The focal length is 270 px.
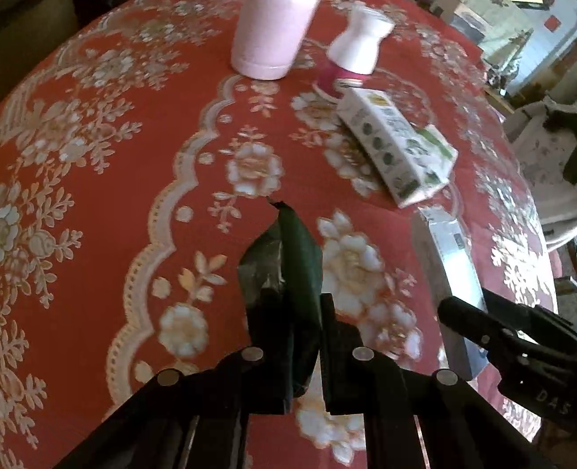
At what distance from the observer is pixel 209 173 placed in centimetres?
18.8

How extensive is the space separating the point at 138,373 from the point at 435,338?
0.21m

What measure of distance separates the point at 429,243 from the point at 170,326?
0.536ft

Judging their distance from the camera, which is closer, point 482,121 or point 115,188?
point 115,188

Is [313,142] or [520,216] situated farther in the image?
[520,216]

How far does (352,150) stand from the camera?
23.9cm

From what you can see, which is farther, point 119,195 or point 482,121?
point 482,121

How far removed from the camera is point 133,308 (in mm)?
137

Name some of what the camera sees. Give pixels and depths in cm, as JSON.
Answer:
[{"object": "dark green foil packet", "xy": [295, 249], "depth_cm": 9.9}, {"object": "red floral tablecloth", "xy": [109, 213], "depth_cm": 15.5}, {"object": "box", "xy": [450, 249], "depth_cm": 15.7}]

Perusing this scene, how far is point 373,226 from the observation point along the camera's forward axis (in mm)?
208

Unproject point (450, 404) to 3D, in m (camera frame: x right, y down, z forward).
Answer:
(0.040, 0.043, 0.050)

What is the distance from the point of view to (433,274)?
0.503 feet

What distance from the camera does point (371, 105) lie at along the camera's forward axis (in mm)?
217

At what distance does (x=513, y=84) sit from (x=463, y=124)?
9.791ft

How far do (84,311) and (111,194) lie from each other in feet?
0.27

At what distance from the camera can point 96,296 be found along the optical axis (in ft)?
0.43

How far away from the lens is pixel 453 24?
0.48 m

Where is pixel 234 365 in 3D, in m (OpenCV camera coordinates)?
(-0.016, 0.037, 0.070)
